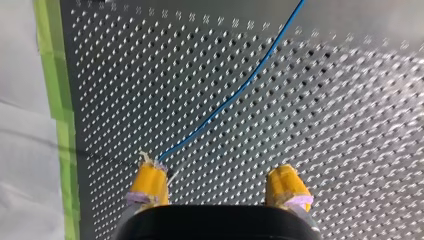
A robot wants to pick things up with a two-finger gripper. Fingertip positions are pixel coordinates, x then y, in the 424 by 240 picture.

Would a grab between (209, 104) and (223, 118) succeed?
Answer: Yes

